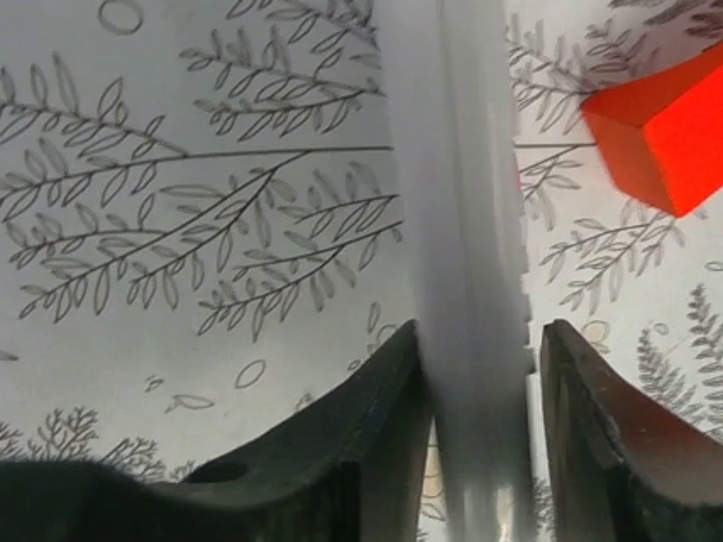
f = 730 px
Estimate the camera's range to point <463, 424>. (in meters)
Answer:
around 0.12m
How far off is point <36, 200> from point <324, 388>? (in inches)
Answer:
around 3in
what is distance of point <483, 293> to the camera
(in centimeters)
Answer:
around 11cm
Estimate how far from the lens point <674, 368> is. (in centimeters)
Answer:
around 20cm
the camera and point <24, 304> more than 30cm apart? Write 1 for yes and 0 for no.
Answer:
0
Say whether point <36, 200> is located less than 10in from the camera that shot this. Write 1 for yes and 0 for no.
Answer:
1
